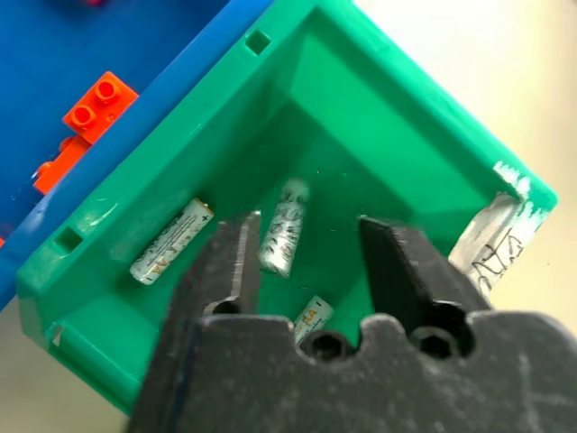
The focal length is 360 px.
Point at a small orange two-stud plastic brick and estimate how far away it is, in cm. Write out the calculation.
Pixel: (106, 99)
Opposite edges: (76, 132), (122, 83)
Span in the image = √((122 - 76)² + (132 - 83)²) = 67 px
Real span ≈ 3.2 cm
Distance from the camera = focal length · real span / span in the image = 360 · 3.2 / 67 = 17.2 cm
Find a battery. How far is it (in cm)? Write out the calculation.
Pixel: (177, 234)
Opposite edges: (137, 279), (205, 205)
Span in the image = √((205 - 137)² + (279 - 205)²) = 100 px
Real span ≈ 4.9 cm
Distance from the camera = focal length · real span / span in the image = 360 · 4.9 / 100 = 17.6 cm
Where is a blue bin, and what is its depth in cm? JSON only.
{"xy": [59, 45], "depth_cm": 19.0}
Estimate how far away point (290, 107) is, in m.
0.203
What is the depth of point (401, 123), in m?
0.131
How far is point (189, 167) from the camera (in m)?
0.131
